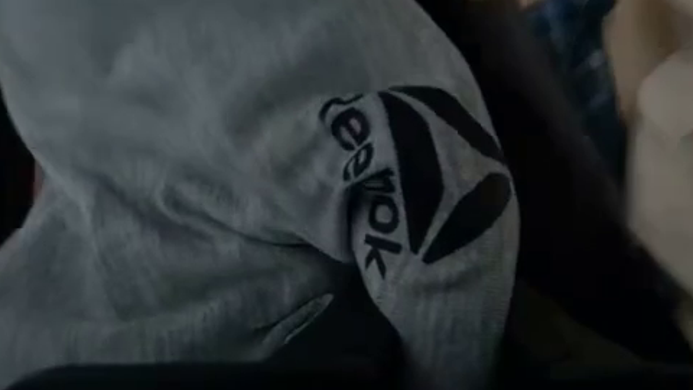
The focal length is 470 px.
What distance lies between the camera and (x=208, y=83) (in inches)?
4.81

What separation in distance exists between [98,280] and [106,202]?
0.02 meters

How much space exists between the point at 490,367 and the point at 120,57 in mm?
126

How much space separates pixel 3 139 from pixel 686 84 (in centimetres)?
47.1

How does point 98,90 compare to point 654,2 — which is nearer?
point 98,90

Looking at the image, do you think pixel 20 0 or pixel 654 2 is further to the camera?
pixel 654 2

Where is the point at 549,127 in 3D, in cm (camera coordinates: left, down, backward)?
(-6.6, -2.2, -14.6)

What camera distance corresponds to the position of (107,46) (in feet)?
0.45

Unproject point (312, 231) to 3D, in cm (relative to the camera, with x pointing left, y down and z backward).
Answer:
(0.7, 0.8, -10.6)

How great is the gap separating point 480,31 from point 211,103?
0.289ft

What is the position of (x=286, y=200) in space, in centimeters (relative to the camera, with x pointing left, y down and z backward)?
(1.3, 0.1, -11.0)

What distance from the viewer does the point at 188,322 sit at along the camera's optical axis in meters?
0.12

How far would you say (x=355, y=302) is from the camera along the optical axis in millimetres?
78

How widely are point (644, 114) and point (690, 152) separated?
0.088 feet

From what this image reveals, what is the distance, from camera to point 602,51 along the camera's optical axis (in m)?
0.22

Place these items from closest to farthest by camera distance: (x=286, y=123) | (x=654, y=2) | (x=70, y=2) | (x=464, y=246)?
1. (x=464, y=246)
2. (x=286, y=123)
3. (x=70, y=2)
4. (x=654, y=2)

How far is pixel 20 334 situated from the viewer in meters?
0.13

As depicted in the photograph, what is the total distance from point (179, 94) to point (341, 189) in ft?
0.19

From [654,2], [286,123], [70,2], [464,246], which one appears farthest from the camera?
[654,2]

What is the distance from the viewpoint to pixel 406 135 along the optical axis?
3.42 inches

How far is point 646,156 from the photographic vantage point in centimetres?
20.0

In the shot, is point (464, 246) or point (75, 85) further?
point (75, 85)

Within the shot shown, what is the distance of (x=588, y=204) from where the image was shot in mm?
140
